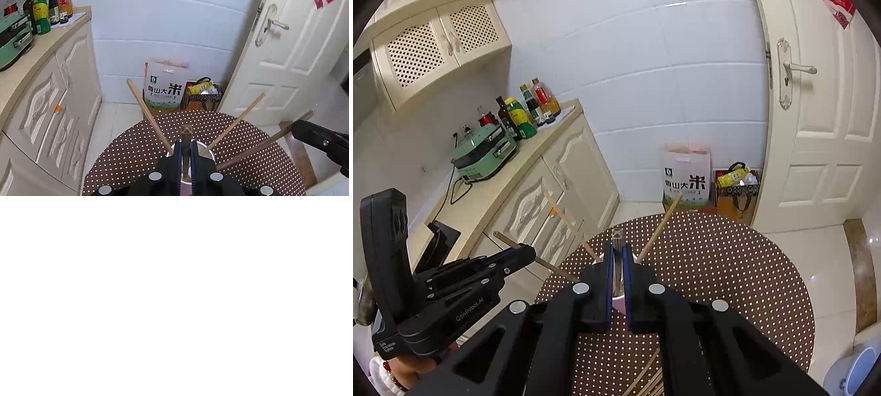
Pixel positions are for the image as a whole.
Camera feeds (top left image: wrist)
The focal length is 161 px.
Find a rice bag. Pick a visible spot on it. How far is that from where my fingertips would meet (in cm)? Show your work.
Where the fingertips would meet: at (184, 146), depth ≈ 13.1 cm
Rice bag: at (164, 87), depth ≈ 94.9 cm
Ahead = object depth - fingertip depth = 94.9 - 13.1 = 81.8 cm
Right of the fingertips ≈ -12.3 cm
Down from the fingertips ≈ -13.5 cm
Total distance = sqrt(ahead^2 + right^2 + down^2) = sqrt(81.8^2 + (-12.3)^2 + (-13.5)^2) = 83.8 cm
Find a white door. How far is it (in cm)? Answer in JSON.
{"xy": [297, 48], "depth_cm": 73.6}
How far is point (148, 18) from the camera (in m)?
0.773
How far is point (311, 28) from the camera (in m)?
0.627
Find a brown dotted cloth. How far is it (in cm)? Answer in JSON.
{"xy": [122, 160], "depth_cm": 29.9}
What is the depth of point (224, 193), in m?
0.060
